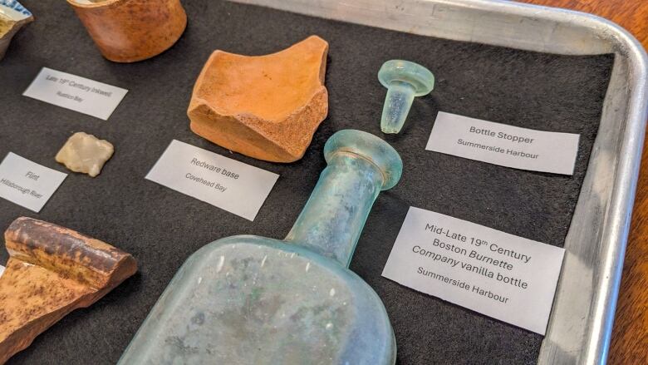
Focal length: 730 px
Measured from the camera, is the surface at column 230, row 68 farther than the white paper label at column 477, row 267?
(A) No
(B) Yes

B

Measured from the camera, is the bottle neck at column 338, row 207 farther than the white flint flake at column 85, row 154?
(A) No
(B) Yes

A

Measured from the camera, is the bottle lip at column 367, row 153 farther than the surface at column 490, row 96?
(A) No
(B) Yes

A

Measured from the camera, is the surface at column 39, row 137 farther than the surface at column 440, row 204?
(A) Yes
(B) No

A

I'm checking: the curved ceramic fragment at column 263, row 101 further than 0.6 m from the camera?
(A) No
(B) Yes

A

